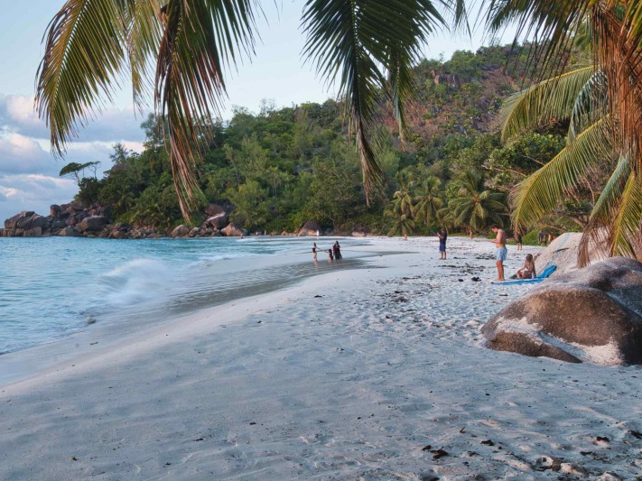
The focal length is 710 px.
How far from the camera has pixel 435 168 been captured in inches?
2145

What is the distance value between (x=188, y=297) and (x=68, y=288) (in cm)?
554

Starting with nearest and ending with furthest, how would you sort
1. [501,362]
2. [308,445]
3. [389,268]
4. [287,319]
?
[308,445] → [501,362] → [287,319] → [389,268]

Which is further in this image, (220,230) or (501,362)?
(220,230)

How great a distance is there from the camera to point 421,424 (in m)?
4.60

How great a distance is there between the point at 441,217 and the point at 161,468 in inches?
1962

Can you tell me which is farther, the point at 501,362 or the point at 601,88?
the point at 601,88

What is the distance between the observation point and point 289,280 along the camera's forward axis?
2094 cm

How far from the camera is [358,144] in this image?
537cm

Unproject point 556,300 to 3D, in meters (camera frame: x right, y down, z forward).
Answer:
(2.33, 0.59, 7.54)

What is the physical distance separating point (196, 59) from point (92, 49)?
28.9 inches

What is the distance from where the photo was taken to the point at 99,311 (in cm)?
1572

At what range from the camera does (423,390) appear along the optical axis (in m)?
5.62

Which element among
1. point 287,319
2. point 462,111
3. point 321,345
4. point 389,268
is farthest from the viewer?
point 462,111

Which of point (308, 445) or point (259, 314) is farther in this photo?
point (259, 314)

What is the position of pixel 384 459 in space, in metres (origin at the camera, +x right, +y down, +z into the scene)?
(0.31, 1.16, 3.88)

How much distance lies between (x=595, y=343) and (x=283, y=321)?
4513 millimetres

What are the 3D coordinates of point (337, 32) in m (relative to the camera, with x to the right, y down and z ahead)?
(0.09, -1.47, 5.03)

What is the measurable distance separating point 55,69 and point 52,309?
1244 cm

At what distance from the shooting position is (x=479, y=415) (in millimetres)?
4795

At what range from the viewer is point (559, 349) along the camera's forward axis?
7006 millimetres

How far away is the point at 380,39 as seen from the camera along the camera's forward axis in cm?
500

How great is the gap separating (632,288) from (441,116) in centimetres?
6657
